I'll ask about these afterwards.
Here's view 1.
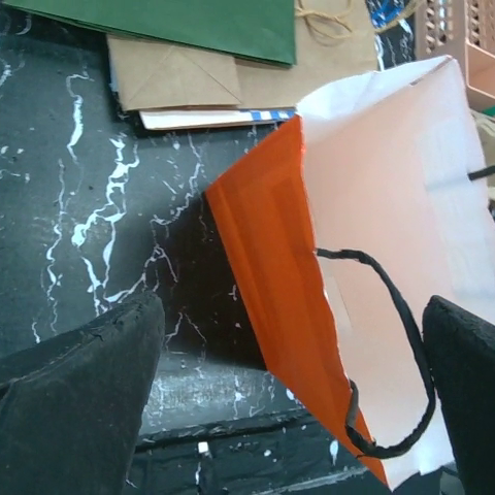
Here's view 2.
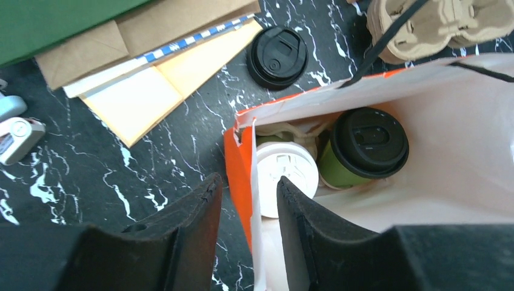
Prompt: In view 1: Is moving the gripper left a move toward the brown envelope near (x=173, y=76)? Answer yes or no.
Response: Yes

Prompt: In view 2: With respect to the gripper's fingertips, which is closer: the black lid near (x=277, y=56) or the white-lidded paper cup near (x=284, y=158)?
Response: The white-lidded paper cup

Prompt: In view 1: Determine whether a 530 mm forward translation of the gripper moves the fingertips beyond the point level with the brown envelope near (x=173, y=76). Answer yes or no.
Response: Yes

